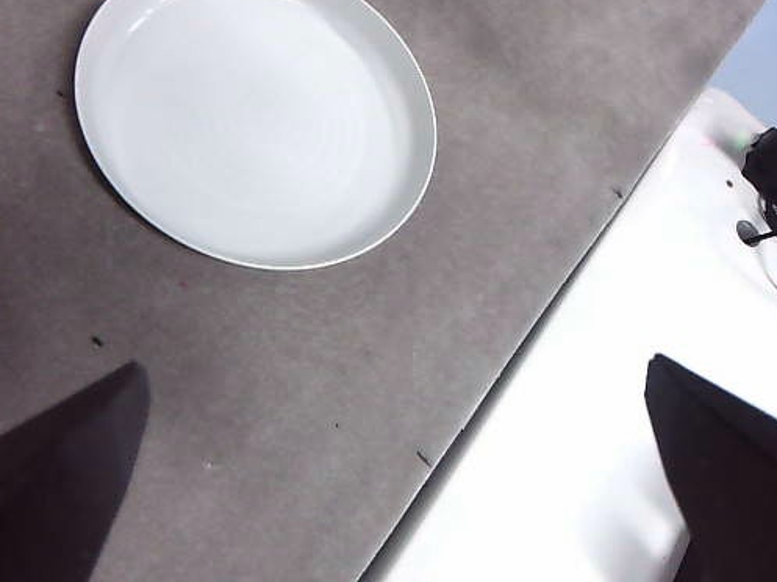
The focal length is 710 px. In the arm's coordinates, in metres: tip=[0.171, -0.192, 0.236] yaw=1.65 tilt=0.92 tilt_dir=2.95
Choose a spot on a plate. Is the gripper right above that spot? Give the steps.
Plate: at (255, 105)
Going straight down, the gripper lands at: (232, 517)
Offset right in the image ≈ -0.013 m (measured parallel to the ground, though from here the point appears right of the landing spot)
Offset up in the image ≈ 0.202 m
Image right, in the arm's axes = (cos(yaw), sin(yaw)) = (cos(1.65), sin(1.65)) = (-0.079, 0.997)
Image up, in the arm's axes = (-sin(yaw), cos(yaw)) = (-0.997, -0.079)
Move = offset right × image right + offset up × image up = -0.013 × (-0.079, 0.997) + 0.202 × (-0.997, -0.079) = (-0.200, -0.029) m
New position = tip + move = (0.171, -0.192) + (-0.200, -0.029) = (-0.029, -0.221) m
Length of the move = √((-0.200)² + (-0.029)²) = 0.202 m
Lined up (within 0.02 m)? 0.202 ≥ 0.02, so no
